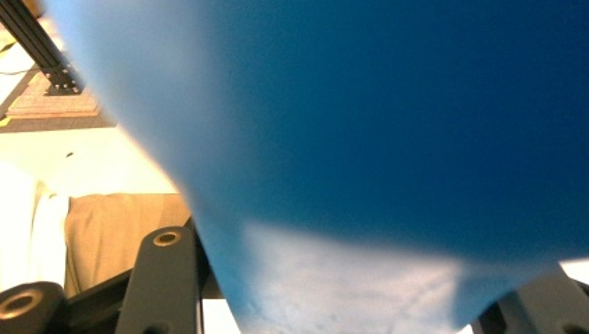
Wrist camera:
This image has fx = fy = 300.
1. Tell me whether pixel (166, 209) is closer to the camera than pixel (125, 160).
Yes
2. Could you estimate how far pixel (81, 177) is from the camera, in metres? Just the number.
1.076
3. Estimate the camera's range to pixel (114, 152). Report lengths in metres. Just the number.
1.145
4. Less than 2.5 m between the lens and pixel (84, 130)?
Yes
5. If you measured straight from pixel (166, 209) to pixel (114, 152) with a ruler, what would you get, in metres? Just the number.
0.960
